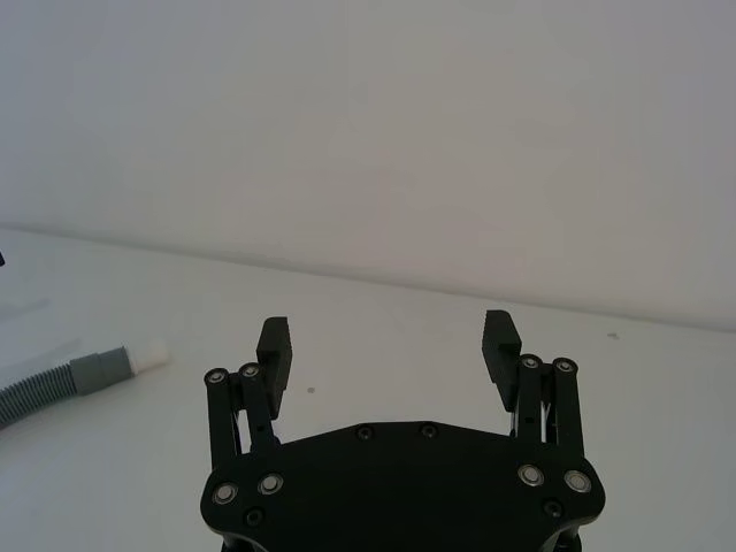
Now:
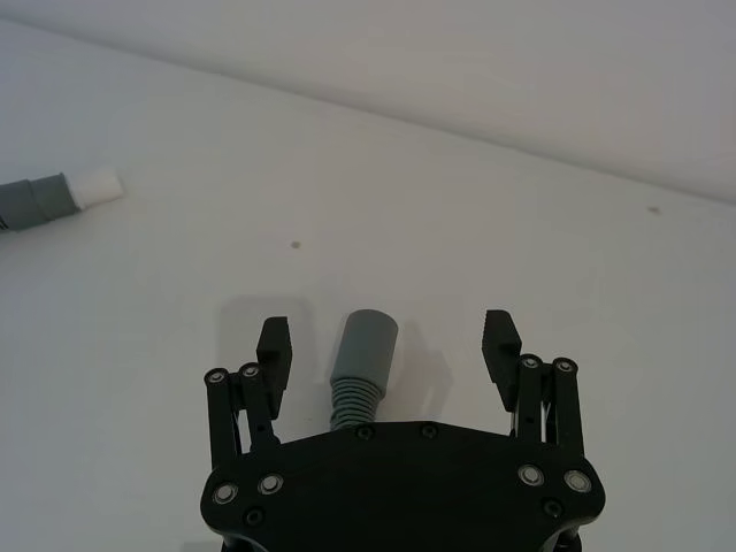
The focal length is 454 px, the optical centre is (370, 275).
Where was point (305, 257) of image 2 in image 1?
[319, 399]
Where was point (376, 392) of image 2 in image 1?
hidden
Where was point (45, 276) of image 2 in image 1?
[103, 430]
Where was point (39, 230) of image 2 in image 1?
[100, 393]
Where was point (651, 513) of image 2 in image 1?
out of view
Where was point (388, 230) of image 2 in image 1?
[388, 372]
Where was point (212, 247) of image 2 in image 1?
hidden
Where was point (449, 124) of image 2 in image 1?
[432, 285]
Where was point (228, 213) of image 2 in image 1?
hidden
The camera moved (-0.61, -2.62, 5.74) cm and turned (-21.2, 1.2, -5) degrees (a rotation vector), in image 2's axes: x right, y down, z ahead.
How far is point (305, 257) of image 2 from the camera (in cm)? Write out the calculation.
Same point in image 1: (319, 399)
Lens distortion: small
With the camera's turn undone = (319, 399) rotated by (21.2, -1.2, 5) degrees = (308, 223)
Parallax in y = 223 − 257 = -34 px
Pixels from centre = 223 − 275 = -52 px
Depth = (focal length × move down − pixels from centre × move ahead) / parallax = (454 × (-2.62) − (-52) × 5.74) / (-34) = (-1189.48 − (-298.48)) / (-34) = -891 / (-34) = 26.2 cm
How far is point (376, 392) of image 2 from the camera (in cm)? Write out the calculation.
Same point in image 1: hidden, so can't triangulate
Estimated depth ≈ 19.5 cm
